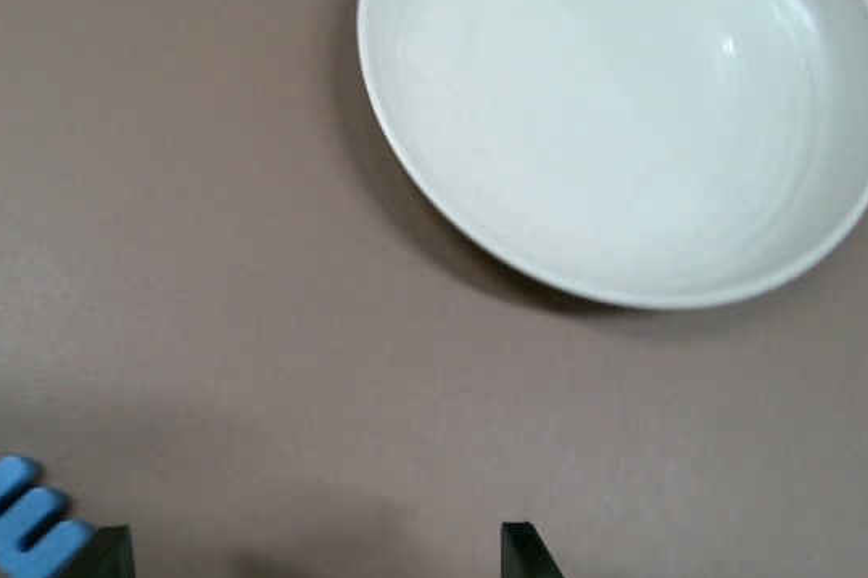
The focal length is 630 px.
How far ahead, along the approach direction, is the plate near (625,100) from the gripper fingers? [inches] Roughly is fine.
4 in
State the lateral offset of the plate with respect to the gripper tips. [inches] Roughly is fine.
5 in right
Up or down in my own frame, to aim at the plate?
up
